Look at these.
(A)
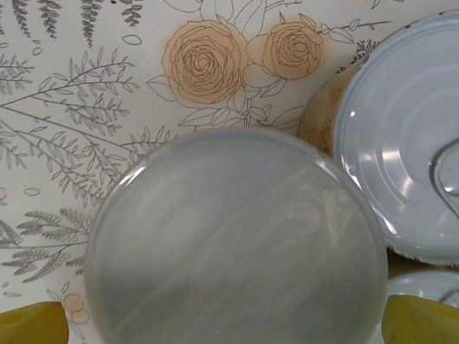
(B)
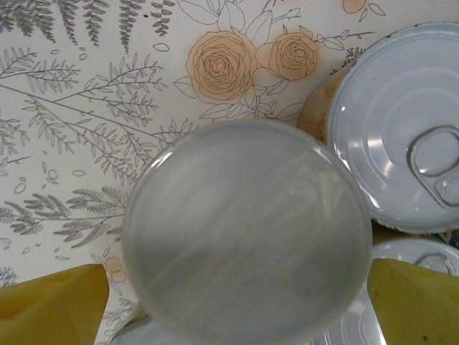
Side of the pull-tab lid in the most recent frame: right.
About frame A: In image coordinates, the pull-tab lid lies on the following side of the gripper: right.
